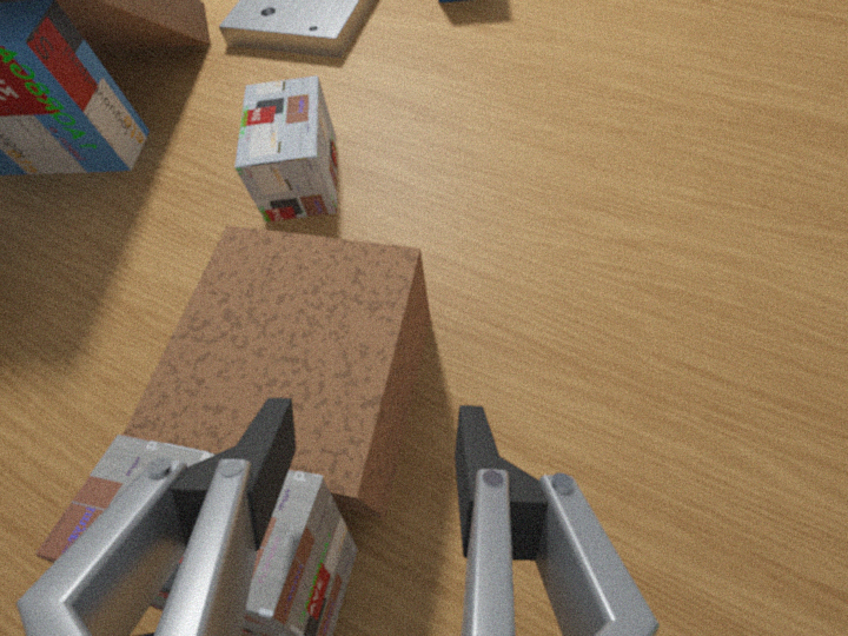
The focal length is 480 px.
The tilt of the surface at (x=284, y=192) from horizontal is 90 deg.
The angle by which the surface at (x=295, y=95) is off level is 0 deg.
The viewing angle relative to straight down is 29 deg.
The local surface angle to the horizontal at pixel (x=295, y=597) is 90 deg.
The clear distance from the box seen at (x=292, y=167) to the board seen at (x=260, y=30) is 9.0cm.
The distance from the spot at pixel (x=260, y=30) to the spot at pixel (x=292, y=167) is 19.2cm.
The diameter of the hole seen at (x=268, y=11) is 1.3cm.
